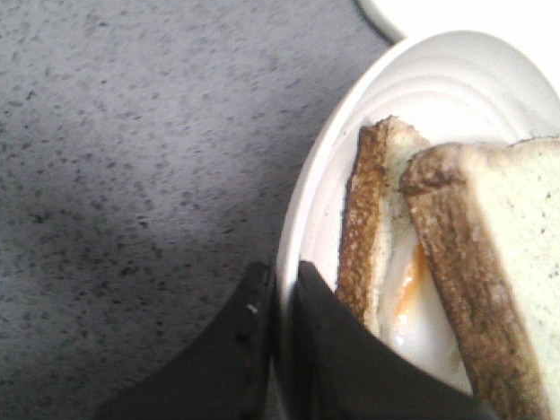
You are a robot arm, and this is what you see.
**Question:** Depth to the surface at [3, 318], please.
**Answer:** 5.3 inches

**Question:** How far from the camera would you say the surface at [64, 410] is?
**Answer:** 5.6 inches

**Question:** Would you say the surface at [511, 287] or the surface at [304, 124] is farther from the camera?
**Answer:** The surface at [304, 124]

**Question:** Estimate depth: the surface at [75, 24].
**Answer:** 6.0 inches

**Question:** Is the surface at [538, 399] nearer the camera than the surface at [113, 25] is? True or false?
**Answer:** True

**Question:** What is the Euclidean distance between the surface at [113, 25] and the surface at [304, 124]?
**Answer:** 3.6 inches

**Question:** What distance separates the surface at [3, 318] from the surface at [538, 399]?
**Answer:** 6.4 inches

